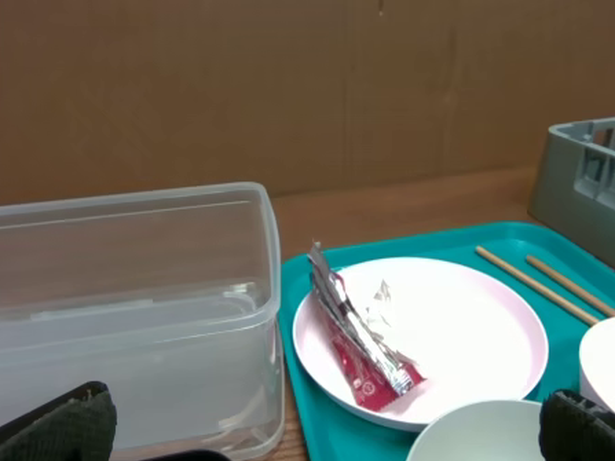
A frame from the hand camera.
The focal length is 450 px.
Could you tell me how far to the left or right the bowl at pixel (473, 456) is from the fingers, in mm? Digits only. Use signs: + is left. -79
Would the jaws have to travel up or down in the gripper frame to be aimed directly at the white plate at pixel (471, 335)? down
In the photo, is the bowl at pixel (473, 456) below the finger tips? yes
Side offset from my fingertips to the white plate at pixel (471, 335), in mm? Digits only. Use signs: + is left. -110
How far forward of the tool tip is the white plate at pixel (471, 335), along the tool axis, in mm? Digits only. 213
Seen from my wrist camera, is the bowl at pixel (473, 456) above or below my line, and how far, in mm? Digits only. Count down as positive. +137
